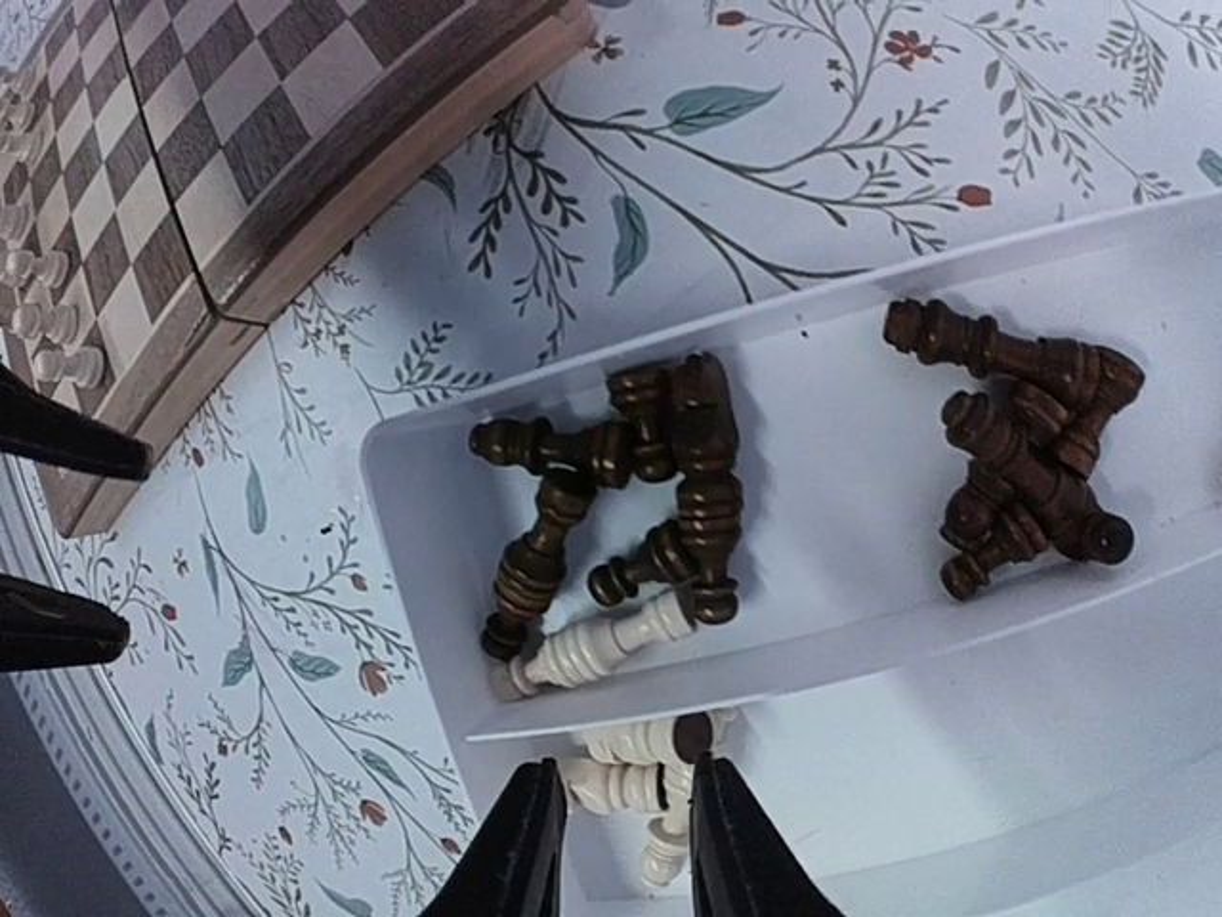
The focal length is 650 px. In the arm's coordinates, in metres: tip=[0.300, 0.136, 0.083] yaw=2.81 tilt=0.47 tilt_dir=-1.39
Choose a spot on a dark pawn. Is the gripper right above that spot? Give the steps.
Dark pawn: at (659, 558)
Going straight down, the gripper lands at: (688, 642)
Error right in the picture: about -0.005 m
Error up in the picture: about 0.026 m
Picture right, in the arm's axes = (cos(yaw), sin(yaw)) = (cos(2.81), sin(2.81)) = (-0.946, 0.326)
Picture up, in the arm's axes = (-sin(yaw), cos(yaw)) = (-0.326, -0.946)
Move = error right * picture right + error up * picture up = -0.005 * (-0.946, 0.326) + 0.026 * (-0.326, -0.946) = (-0.004, -0.026) m
Goal = tip + move = (0.300, 0.136) + (-0.004, -0.026) = (0.296, 0.110) m
Length of the move = sqrt((-0.004)^2 + (-0.026)^2) = 0.026 m
Lined up (within 0.02 m)? 0.026 >= 0.02, so no
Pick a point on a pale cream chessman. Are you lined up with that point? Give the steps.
Pale cream chessman: at (592, 648)
Going straight down, the gripper lands at: (688, 642)
Error right in the picture: about -0.022 m
Error up in the picture: about 0.002 m
Picture right, in the arm's axes = (cos(yaw), sin(yaw)) = (cos(2.81), sin(2.81)) = (-0.946, 0.326)
Picture up, in the arm's axes = (-sin(yaw), cos(yaw)) = (-0.326, -0.946)
Move = error right * picture right + error up * picture up = -0.022 * (-0.946, 0.326) + 0.002 * (-0.326, -0.946) = (0.020, -0.009) m
Goal = tip + move = (0.300, 0.136) + (0.020, -0.009) = (0.320, 0.127) m
Length of the move = sqrt(0.020^2 + (-0.009)^2) = 0.022 m
Lined up (within 0.02 m)? 0.022 >= 0.02, so no
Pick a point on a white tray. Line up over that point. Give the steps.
White tray: at (850, 472)
Going straight down, the gripper lands at: (688, 642)
Error right in the picture: about 0.042 m
Error up in the picture: about 0.045 m
Picture right, in the arm's axes = (cos(yaw), sin(yaw)) = (cos(2.81), sin(2.81)) = (-0.946, 0.326)
Picture up, in the arm's axes = (-sin(yaw), cos(yaw)) = (-0.326, -0.946)
Move = error right * picture right + error up * picture up = 0.042 * (-0.946, 0.326) + 0.045 * (-0.326, -0.946) = (-0.054, -0.029) m
Goal = tip + move = (0.300, 0.136) + (-0.054, -0.029) = (0.246, 0.107) m
Length of the move = sqrt((-0.054)^2 + (-0.029)^2) = 0.061 m
Already lined up (within 0.02 m)? 0.061 >= 0.02, so no
